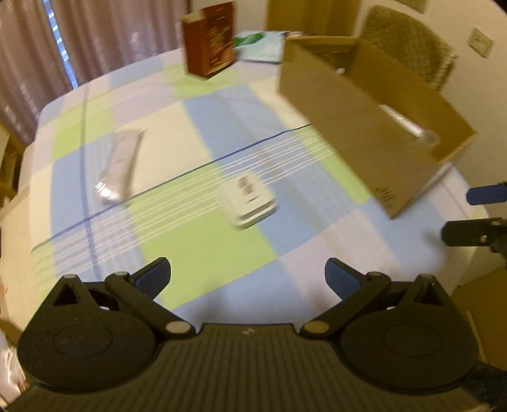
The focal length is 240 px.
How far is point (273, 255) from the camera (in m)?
0.279
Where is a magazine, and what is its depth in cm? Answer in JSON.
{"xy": [261, 46], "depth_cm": 50.4}
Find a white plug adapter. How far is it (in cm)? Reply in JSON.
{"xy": [248, 200], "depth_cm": 28.4}
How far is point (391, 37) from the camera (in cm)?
63.1
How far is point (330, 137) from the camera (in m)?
0.368
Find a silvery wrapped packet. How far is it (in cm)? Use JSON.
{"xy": [118, 166], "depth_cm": 31.8}
